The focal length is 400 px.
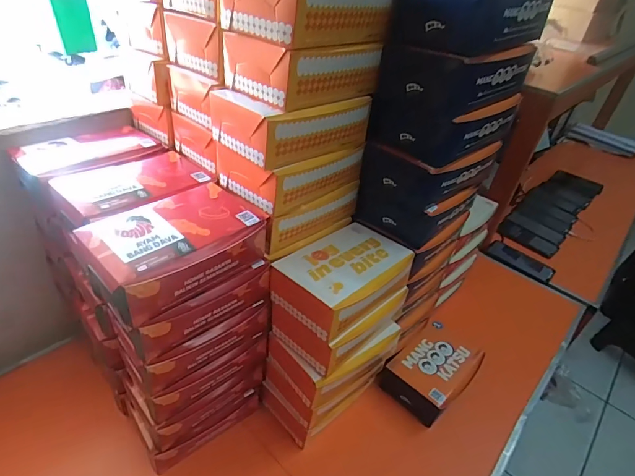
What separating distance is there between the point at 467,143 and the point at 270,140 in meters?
0.251

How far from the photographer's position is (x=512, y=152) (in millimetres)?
1014

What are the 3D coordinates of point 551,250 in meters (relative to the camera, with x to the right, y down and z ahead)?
(0.676, 0.035, 1.144)

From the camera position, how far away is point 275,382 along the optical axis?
2.019 ft

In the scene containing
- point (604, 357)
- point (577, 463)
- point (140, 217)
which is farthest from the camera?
point (604, 357)

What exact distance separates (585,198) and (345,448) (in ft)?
4.468

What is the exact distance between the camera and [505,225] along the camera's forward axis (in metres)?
1.195

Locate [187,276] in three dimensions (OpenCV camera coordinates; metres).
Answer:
(-0.134, 0.039, 0.405)

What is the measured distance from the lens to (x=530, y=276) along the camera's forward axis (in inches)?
41.48

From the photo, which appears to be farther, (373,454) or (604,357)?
(604,357)

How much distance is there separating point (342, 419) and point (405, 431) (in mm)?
111

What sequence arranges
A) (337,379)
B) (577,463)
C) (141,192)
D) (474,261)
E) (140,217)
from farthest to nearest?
(577,463), (474,261), (337,379), (141,192), (140,217)

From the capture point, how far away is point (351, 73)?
46.8cm

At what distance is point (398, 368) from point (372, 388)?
0.202ft

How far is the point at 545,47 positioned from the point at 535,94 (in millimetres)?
339

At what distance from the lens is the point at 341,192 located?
577 mm

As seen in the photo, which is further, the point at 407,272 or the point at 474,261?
the point at 474,261

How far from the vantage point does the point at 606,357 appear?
187.3cm

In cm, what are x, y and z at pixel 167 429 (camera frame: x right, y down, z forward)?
(-19.8, 25.3, 52.2)

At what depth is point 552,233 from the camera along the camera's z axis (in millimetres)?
1221

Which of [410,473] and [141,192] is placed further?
[410,473]

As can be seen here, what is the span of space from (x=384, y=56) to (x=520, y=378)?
0.685 metres

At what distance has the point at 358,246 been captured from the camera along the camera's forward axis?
556 millimetres
